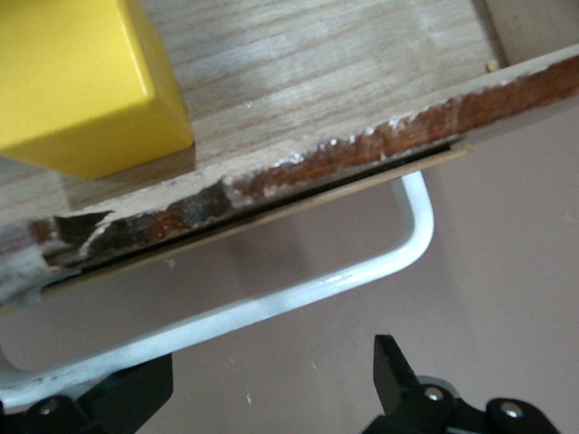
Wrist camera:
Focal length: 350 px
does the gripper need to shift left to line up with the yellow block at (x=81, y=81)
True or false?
true
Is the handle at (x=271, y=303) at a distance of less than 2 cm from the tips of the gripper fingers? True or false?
false
